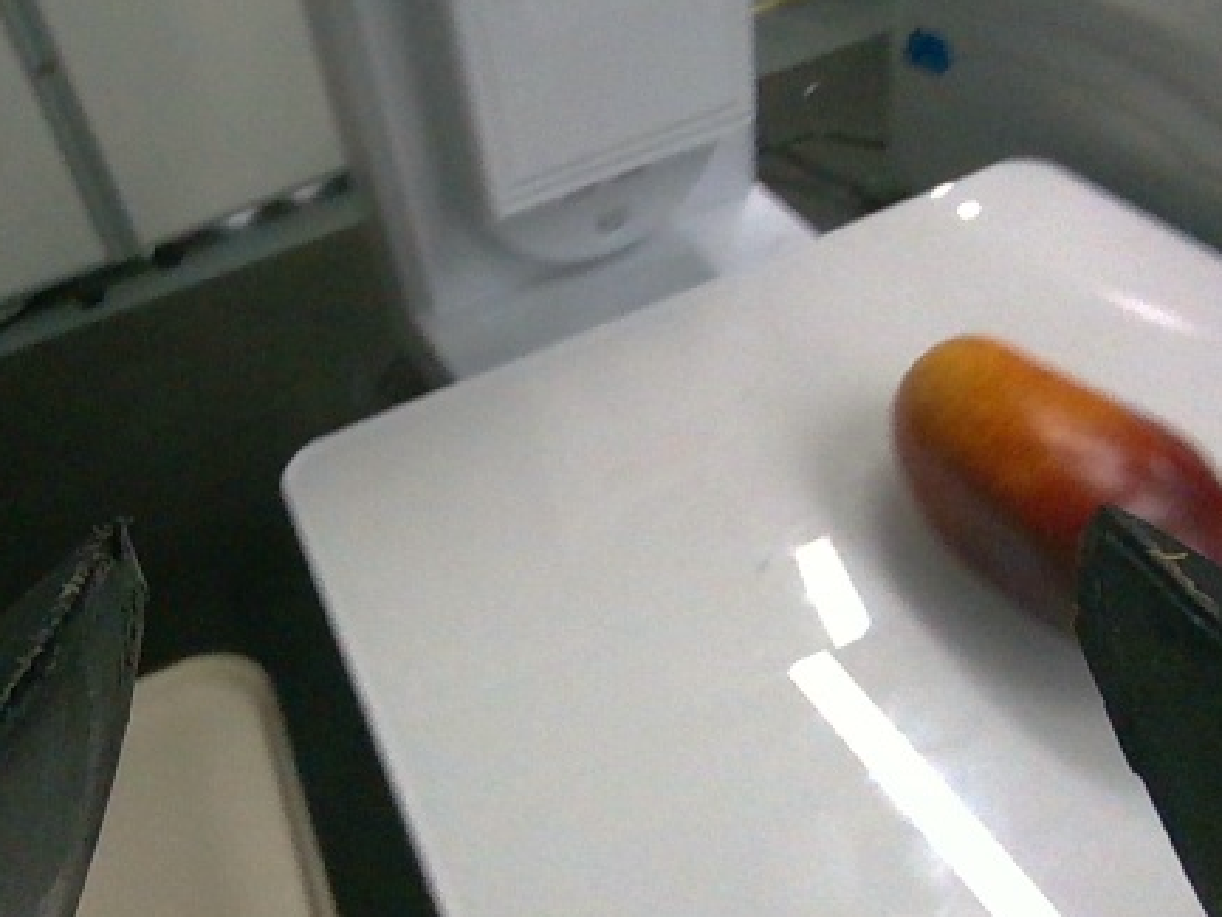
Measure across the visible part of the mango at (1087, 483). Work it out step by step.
True span ≈ 6.2 cm
Edge pixels: (1025, 607), (1127, 406)
Span in the image = √((1127 - 1025)² + (607 - 406)²) = 225 px
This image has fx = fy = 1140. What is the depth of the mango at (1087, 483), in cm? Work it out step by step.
Depth = focal length × true span / span in the image = 1140 × 6.2 / 225 = 31.4 cm
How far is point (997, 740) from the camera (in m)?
0.298
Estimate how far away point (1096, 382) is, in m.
0.393
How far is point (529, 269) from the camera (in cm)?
51.8
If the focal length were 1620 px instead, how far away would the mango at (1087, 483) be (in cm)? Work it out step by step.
Depth = focal length × true span / span in the image = 1620 × 6.2 / 225 = 44.6 cm
